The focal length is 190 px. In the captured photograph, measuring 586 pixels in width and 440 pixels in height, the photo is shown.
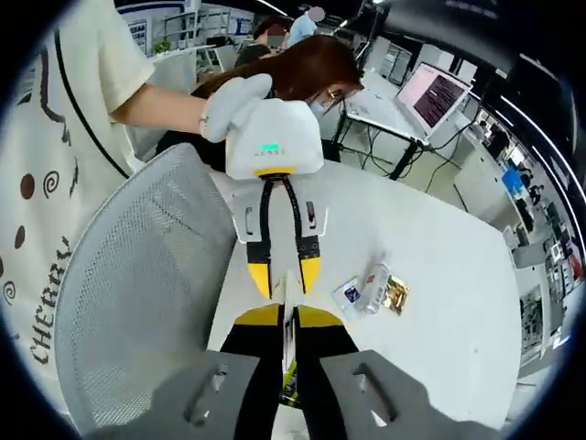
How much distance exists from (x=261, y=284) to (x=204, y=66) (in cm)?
446.5

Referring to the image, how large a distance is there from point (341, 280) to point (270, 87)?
11.22 inches

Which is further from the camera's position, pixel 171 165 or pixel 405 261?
pixel 405 261

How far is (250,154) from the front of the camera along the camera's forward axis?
11.2 cm

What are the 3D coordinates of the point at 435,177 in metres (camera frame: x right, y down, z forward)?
(1.943, -0.578, 2.013)

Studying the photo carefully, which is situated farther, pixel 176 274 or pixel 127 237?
pixel 176 274

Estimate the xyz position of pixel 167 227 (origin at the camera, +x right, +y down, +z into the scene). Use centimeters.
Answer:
(-15.0, 0.9, 20.3)

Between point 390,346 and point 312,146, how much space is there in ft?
1.05

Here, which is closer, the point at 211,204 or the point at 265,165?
the point at 265,165

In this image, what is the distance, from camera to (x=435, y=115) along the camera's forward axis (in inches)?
14.59

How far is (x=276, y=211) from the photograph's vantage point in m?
0.36

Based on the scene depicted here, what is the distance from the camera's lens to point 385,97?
589 mm

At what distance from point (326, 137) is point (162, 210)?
5.728ft

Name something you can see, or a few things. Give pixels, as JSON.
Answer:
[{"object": "laptop", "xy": [434, 91]}, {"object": "tube", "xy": [291, 292]}]

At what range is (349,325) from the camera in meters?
0.26

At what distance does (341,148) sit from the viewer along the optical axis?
1754 mm

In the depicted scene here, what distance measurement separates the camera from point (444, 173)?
2173 mm

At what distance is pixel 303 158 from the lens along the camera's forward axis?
115 mm
